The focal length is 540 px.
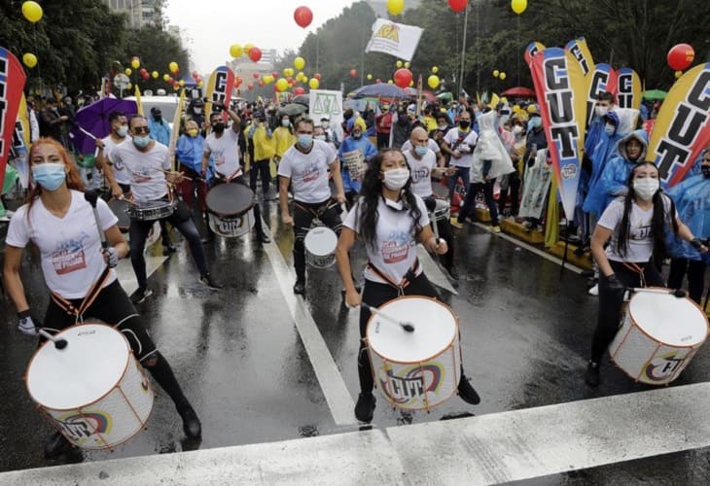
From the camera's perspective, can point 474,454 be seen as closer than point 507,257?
Yes

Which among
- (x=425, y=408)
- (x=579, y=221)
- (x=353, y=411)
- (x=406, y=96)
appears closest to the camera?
(x=425, y=408)

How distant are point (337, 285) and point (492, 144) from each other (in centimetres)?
406

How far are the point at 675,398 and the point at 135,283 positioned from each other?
573 centimetres

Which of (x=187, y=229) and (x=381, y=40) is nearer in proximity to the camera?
(x=187, y=229)

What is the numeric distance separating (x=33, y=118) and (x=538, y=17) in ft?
78.6

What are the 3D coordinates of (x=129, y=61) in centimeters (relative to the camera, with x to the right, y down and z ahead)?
(-1365, -1099, 3284)

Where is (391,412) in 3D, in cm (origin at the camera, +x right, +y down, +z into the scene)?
(26, 121, 386)

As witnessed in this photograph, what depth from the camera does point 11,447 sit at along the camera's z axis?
11.5 ft

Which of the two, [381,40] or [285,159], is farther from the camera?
[381,40]

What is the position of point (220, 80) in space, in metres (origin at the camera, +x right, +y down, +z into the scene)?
(-2.42, -2.93, 9.73)

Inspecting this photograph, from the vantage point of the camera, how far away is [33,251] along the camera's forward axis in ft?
11.1

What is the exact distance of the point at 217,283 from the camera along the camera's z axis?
653 centimetres

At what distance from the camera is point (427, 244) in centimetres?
369

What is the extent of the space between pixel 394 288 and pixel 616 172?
10.6 ft

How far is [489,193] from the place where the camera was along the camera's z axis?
9.16m

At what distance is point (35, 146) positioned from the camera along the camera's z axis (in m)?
3.38

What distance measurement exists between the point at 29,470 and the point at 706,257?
5.79 meters

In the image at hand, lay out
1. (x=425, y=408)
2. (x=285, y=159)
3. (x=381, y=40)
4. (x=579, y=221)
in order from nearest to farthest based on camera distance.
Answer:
(x=425, y=408), (x=285, y=159), (x=579, y=221), (x=381, y=40)

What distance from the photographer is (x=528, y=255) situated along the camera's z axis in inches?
310

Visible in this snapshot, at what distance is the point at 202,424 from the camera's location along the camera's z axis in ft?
12.3

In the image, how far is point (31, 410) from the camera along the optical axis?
3.92 metres

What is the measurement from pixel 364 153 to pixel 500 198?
9.90ft
